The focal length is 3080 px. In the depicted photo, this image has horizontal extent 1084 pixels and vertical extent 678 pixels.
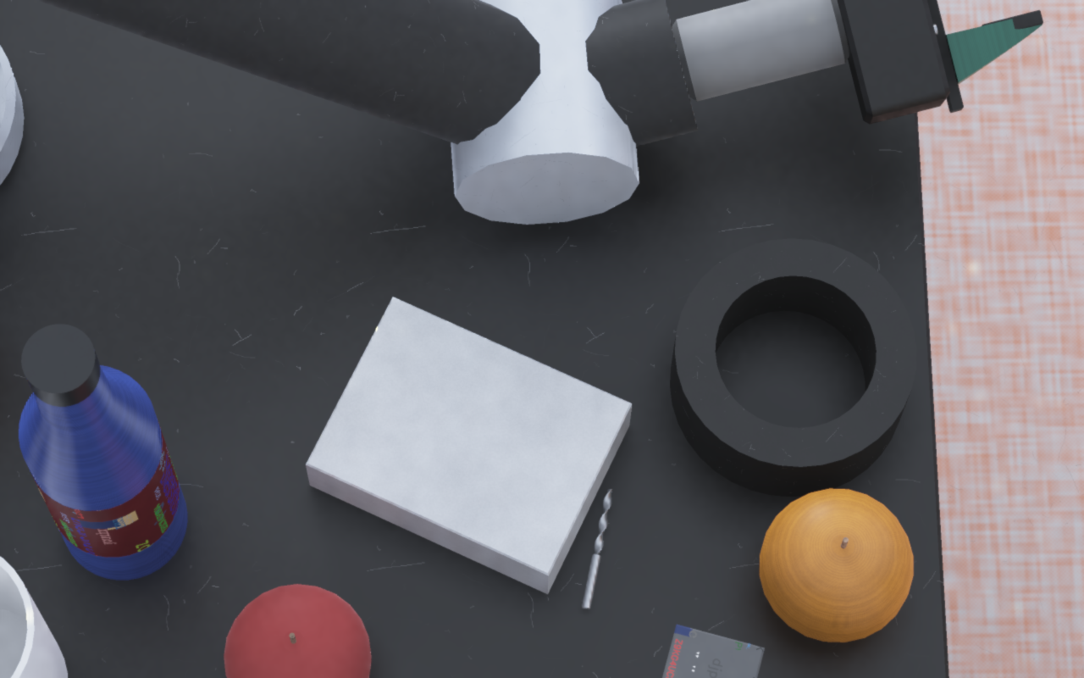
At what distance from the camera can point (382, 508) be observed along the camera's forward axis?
4.765ft

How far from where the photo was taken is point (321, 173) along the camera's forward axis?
60.21 inches

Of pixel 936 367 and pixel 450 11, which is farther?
pixel 936 367

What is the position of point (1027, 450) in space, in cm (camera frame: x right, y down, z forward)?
(35.5, 8.1, 224.8)

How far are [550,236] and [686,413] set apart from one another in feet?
0.406

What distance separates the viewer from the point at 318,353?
1497 millimetres

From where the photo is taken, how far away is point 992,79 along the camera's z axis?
92.44 inches

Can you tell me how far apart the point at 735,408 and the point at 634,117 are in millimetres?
146

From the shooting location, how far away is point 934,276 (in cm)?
229.3

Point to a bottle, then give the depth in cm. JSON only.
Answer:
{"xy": [99, 458], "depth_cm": 131.0}

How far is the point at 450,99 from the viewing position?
1.418 m

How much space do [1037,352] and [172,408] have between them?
957 mm

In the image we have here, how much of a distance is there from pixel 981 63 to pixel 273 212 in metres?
0.354

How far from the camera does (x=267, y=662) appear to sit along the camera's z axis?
1.384 meters

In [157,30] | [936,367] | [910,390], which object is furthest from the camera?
[936,367]

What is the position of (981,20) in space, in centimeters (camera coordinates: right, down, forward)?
(33.8, -24.4, 236.5)

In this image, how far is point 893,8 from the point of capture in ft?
4.725

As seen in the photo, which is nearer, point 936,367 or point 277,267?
point 277,267
